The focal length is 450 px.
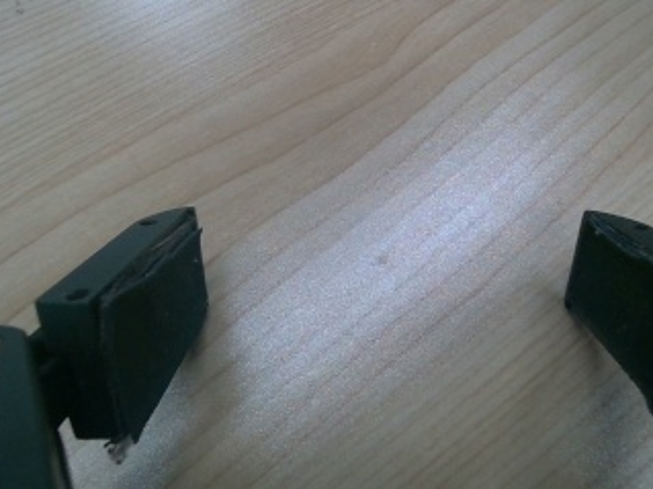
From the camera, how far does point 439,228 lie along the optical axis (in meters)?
0.108

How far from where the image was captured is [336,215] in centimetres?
11.1

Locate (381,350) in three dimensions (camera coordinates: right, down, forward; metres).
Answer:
(0.012, 0.023, 0.097)

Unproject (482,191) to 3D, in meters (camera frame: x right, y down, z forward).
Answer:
(0.040, -0.014, 0.112)

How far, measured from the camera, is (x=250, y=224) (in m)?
0.111

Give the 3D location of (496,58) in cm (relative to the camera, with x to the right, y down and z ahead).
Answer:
(5.1, -5.6, 13.0)

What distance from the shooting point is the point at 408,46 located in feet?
0.438

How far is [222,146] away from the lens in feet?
0.398

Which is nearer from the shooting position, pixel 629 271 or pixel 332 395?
pixel 629 271

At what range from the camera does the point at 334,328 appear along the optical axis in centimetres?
9.9

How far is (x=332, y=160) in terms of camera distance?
0.118 metres

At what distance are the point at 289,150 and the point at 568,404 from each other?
0.294ft

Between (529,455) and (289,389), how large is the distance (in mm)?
51

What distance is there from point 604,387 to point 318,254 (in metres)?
0.070

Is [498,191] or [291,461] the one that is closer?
[291,461]

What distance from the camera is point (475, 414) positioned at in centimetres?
9.0

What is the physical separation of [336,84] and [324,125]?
0.015 metres

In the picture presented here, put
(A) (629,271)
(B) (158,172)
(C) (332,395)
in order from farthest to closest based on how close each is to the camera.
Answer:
(B) (158,172)
(C) (332,395)
(A) (629,271)

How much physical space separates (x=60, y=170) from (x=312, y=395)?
87 mm

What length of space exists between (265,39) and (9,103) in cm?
7.4

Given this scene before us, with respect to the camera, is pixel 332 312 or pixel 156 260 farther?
pixel 332 312

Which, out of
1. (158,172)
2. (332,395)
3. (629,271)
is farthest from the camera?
(158,172)

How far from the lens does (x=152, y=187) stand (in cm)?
11.7
